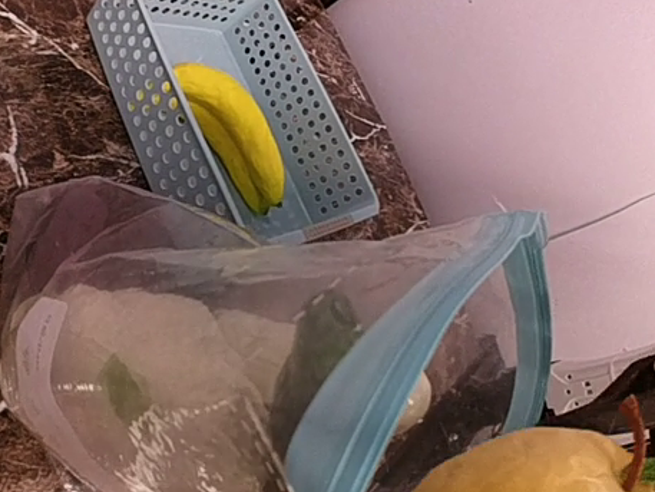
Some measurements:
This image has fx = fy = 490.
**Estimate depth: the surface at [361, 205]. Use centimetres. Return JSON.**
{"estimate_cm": 51.1}

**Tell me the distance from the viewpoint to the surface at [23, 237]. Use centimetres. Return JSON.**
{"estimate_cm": 28.3}

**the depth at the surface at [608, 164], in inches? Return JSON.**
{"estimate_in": 27.1}

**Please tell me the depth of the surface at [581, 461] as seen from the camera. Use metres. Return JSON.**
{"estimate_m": 0.075}

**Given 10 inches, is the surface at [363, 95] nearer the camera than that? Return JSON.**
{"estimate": false}

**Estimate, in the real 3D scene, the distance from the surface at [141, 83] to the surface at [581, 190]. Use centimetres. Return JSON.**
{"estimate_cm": 66.4}

